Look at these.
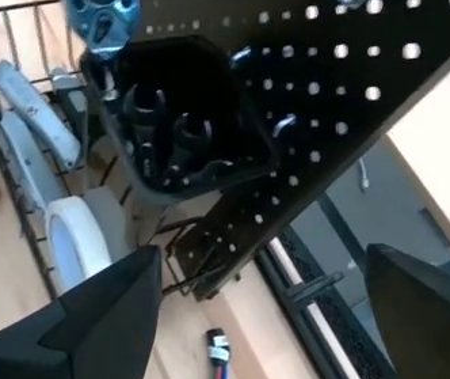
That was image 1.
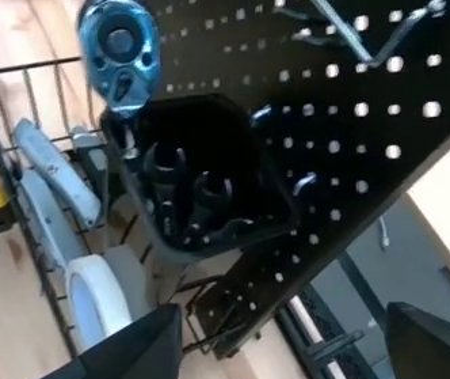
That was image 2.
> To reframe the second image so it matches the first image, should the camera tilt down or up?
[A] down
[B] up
A
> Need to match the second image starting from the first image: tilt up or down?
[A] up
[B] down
A
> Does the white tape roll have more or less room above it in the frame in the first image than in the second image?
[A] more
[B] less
B
